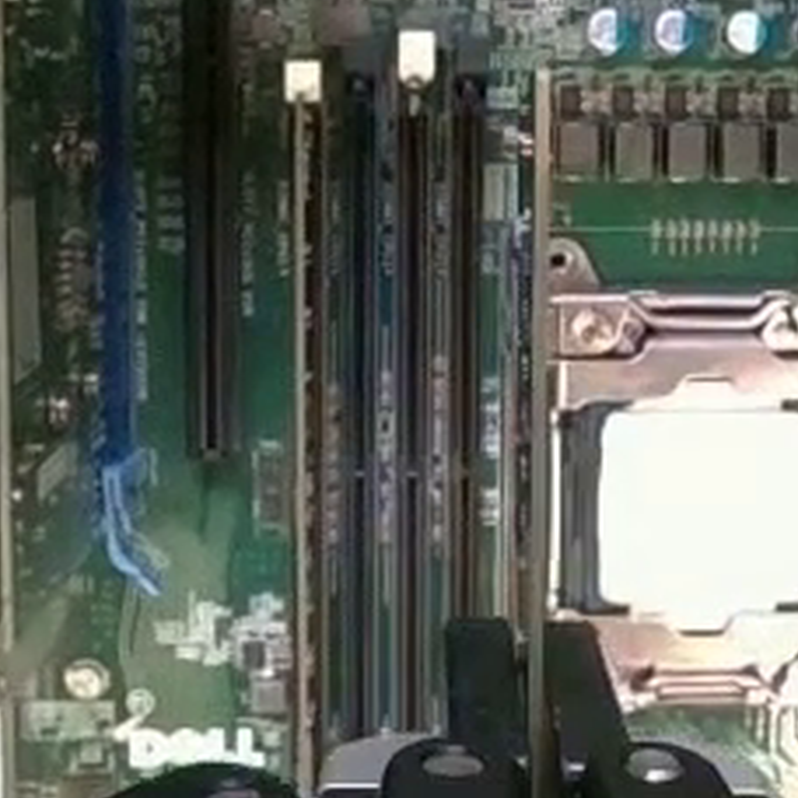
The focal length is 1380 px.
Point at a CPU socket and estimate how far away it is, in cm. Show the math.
Pixel: (719, 488)
Opposite edges: (715, 292), (724, 705)
Size in pixels = sqrt((724 - 715)^2 + (705 - 292)^2) = 413 px
True size ≈ 8.2 cm
Distance from the camera = focal length * true size / size in pixels = 1380 * 8.2 / 413 = 27.4 cm
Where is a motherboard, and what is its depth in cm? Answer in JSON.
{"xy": [267, 215], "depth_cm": 26.7}
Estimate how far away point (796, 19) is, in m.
0.27
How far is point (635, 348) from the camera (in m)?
0.27
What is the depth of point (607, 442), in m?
0.27
